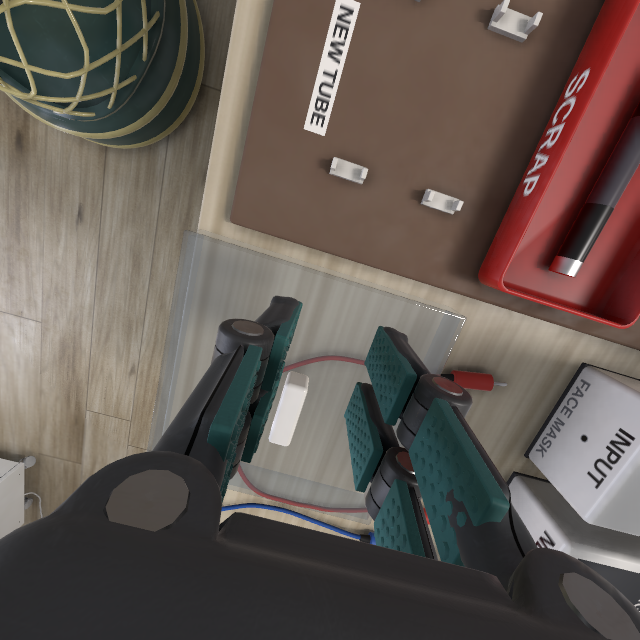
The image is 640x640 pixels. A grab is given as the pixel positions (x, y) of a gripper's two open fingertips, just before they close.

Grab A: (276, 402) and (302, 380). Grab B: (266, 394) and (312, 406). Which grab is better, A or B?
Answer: B

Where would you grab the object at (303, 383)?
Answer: [[267, 387], [314, 400]]

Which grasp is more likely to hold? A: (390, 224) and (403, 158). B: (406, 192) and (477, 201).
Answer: B

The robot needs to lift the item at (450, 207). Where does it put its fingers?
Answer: [[402, 196], [475, 215]]

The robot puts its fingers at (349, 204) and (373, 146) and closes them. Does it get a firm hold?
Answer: Yes

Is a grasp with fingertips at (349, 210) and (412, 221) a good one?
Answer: No

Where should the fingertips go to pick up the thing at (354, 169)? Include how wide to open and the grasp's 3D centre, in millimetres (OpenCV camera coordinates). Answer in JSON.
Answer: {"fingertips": [[312, 161], [383, 180]], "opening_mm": 48, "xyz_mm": [18, -97, 197]}

